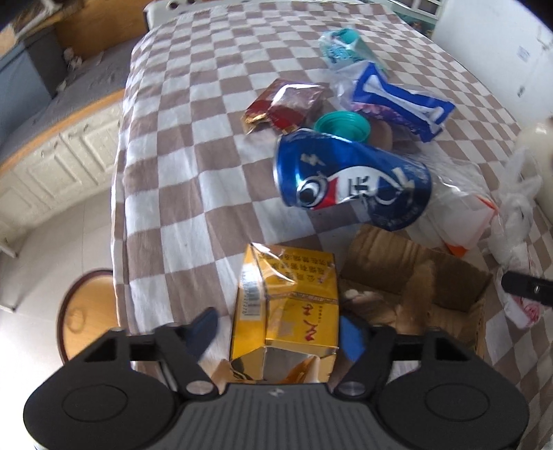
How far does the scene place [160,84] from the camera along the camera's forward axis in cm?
26.7

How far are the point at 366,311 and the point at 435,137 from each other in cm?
24.1

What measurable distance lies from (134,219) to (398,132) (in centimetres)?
27.0

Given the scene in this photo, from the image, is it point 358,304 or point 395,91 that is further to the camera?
point 395,91

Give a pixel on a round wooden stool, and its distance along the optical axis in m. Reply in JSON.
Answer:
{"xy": [86, 318], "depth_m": 0.453}

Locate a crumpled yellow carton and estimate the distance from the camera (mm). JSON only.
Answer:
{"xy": [287, 304], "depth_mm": 126}

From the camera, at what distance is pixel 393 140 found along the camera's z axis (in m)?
0.228

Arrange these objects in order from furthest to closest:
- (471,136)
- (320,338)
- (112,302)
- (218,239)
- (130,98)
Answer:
(112,302), (130,98), (471,136), (218,239), (320,338)

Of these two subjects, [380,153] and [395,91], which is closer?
[380,153]

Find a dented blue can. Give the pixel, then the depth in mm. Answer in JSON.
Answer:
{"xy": [352, 183], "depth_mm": 140}

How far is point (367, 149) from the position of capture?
13.9cm

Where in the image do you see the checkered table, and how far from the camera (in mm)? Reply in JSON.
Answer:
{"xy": [193, 166], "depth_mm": 208}

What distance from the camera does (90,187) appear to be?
39.65 inches

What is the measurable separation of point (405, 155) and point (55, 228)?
4.962 ft

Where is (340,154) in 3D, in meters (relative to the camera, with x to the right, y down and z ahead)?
(0.037, -0.057, 0.139)

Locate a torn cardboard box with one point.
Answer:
[414, 287]

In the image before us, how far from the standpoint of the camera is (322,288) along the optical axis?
13.3cm

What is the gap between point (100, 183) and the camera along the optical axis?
1016 mm

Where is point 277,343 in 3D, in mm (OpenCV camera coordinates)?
(1, 42, 116)

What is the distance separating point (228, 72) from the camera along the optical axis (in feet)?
0.894

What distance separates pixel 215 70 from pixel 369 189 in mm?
284

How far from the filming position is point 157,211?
0.192 m
